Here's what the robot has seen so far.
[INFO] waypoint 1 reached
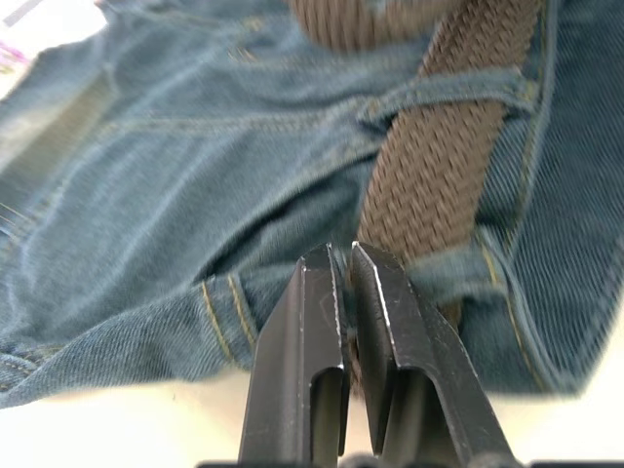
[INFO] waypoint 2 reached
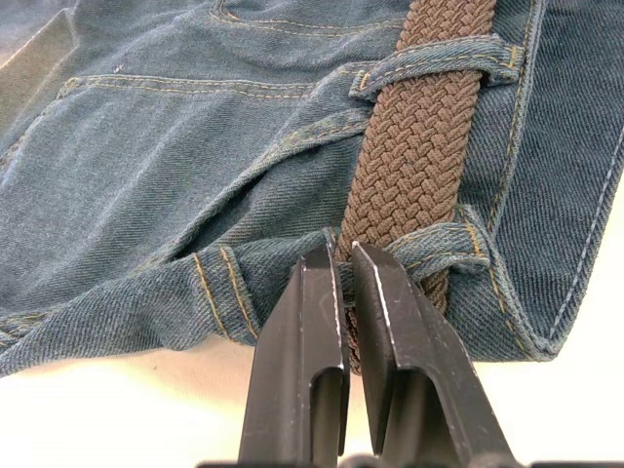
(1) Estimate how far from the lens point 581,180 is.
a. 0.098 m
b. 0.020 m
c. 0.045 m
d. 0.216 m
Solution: a
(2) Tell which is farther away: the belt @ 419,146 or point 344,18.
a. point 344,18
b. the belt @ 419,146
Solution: a
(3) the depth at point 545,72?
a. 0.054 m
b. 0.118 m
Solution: b
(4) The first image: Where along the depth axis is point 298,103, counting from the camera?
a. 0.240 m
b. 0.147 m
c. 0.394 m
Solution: b
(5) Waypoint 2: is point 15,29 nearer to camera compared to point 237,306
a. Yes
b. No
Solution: b
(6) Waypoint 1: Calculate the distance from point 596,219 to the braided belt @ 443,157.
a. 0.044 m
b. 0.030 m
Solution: a
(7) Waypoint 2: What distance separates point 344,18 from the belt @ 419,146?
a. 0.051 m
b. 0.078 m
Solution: b
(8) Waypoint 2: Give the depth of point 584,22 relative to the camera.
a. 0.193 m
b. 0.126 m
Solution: b
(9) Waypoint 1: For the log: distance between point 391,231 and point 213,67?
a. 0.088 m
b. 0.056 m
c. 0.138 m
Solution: c
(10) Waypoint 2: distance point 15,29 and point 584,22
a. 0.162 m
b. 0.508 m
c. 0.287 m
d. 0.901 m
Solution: c
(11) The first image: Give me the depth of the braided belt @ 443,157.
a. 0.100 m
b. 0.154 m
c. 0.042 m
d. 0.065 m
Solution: a
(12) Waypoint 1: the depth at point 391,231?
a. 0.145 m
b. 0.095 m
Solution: b
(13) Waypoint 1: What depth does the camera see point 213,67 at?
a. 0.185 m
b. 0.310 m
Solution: a
